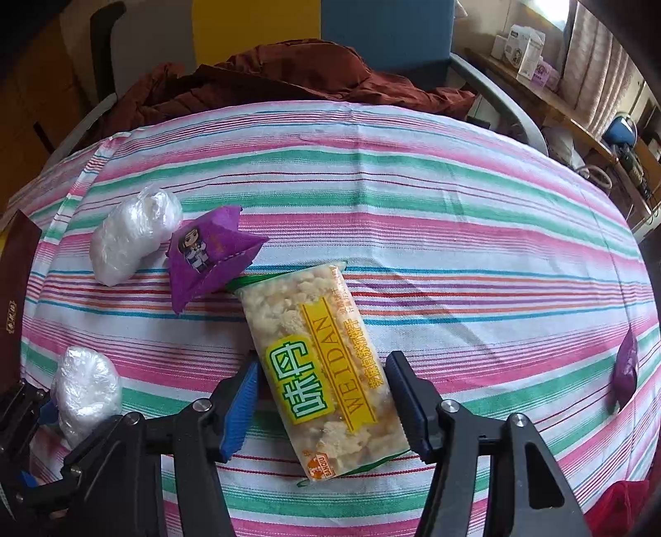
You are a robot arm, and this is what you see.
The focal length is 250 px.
[request] If the robot picked up the maroon cloth @ (200,93), which horizontal direction would it need to carry it to reach the snack pack @ (315,349)?
[reply] right
[request] Is the snack pack @ (315,349) too wide to grasp if the fingers open to 0.08 m? (yes/no)
[reply] No
[request] Starting from the maroon cloth @ (200,93), which way in the image do you go to reach the snack pack @ (315,349): up or down?
[reply] down
[request] With the snack pack @ (315,349) as the destination, does the maroon cloth @ (200,93) travel closer to the camera or farther from the camera?
[reply] closer
